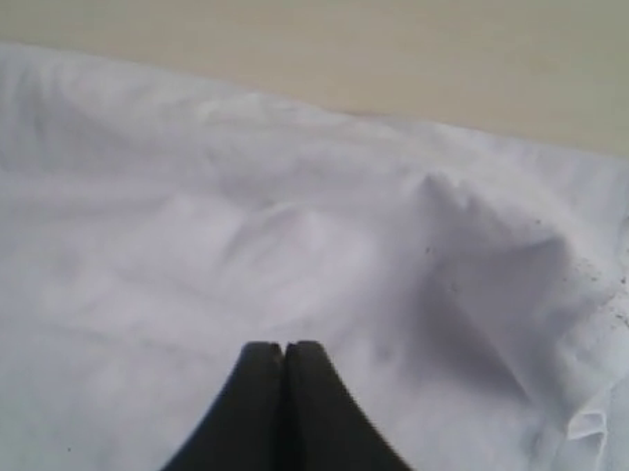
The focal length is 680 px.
- deeper object, the spot at (363, 381) vs the spot at (262, 50): The spot at (262, 50).
- the spot at (187, 179) depth estimate: 24.9 cm.
- the spot at (535, 112) depth: 27.2 cm.
- the spot at (363, 381) / the spot at (118, 112) distance: 13.4 cm.
- depth reading for the spot at (118, 112): 25.5 cm.
